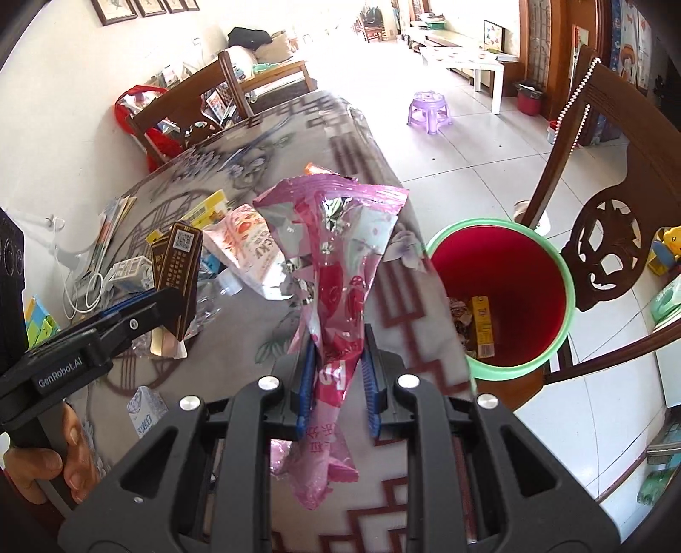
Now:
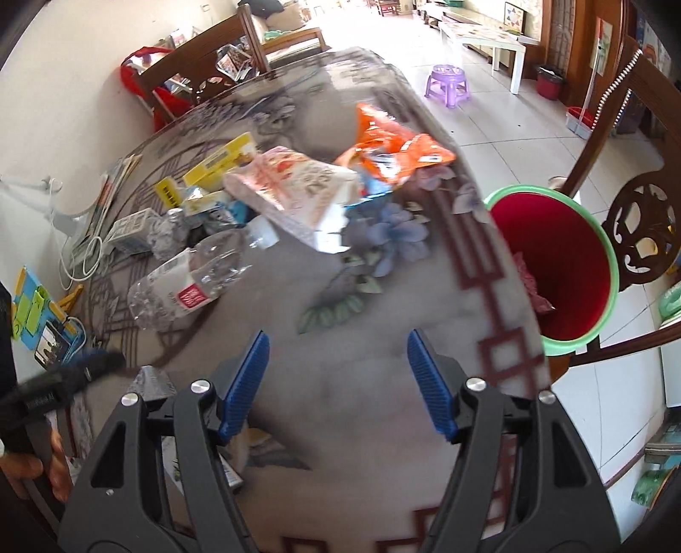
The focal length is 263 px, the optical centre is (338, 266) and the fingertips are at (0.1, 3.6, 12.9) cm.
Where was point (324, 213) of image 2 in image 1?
[267, 272]
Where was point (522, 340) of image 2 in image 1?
[440, 371]
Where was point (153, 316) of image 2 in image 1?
[147, 346]
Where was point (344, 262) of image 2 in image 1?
[290, 306]
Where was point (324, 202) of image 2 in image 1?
[267, 263]
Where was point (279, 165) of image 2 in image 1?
[240, 226]
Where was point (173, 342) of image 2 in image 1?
[164, 368]
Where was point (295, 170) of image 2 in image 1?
[250, 232]
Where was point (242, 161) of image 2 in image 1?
[215, 218]
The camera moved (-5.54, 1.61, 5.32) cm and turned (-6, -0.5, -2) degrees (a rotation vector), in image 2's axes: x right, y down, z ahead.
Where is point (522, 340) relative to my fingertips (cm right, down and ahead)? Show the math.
In image 1: (440, 371)
Lens distortion: too large to triangulate
Depth ~ 16.3 cm
Right of the camera ~ 14.5 cm
Down from the camera ~ 5.9 cm
From the fingertips = (right, down, depth) - fingertips = (14.5, 5.9, 16.3) - (0.1, 3.6, 12.9) = (14.4, 2.3, 3.4) cm
Between the fingers? no
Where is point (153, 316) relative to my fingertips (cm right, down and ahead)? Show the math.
In image 1: (147, 346)
Lens distortion: too large to triangulate
Depth ~ 20.4 cm
Right of the camera ~ -17.9 cm
Down from the camera ~ 4.8 cm
From the fingertips = (right, down, depth) - fingertips = (-17.9, 4.8, 20.4) - (0.1, 3.6, 12.9) = (-18.0, 1.2, 7.5) cm
Between the fingers? no
